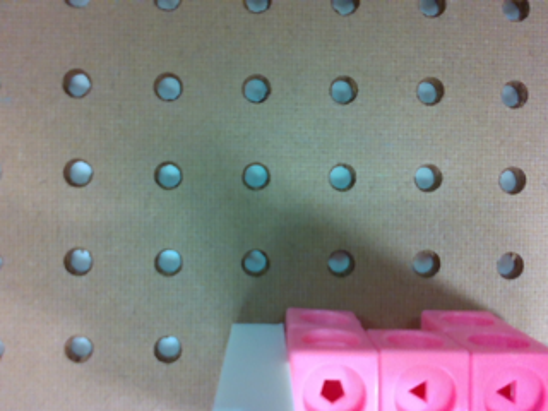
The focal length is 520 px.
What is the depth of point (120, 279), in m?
0.153
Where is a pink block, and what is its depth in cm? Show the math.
Pixel: (423, 367)
Opposite edges: (381, 370), (468, 370)
Apparent span = 468 - 381 = 87 px
Actual span ≈ 2.0 cm
Distance = focal length × actual span / apparent span = 520 × 2.0 / 87 = 12.0 cm
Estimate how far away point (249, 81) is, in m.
0.155
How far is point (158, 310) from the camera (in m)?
0.154
